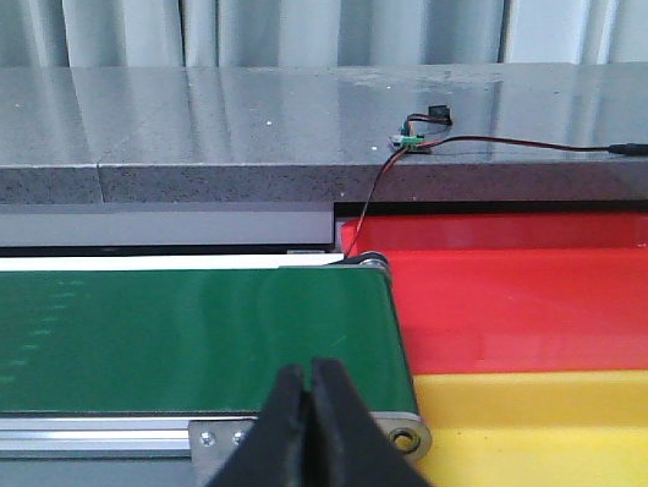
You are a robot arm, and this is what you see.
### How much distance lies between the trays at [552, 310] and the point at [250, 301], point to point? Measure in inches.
10.4in.

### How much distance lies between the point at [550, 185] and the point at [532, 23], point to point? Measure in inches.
25.1in.

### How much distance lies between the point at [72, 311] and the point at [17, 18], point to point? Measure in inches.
40.2in.

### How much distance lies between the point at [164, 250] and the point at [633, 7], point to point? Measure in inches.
36.6in.

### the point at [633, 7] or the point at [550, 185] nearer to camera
The point at [550, 185].

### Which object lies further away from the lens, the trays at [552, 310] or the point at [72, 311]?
The trays at [552, 310].

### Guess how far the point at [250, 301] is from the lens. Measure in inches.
15.0in.

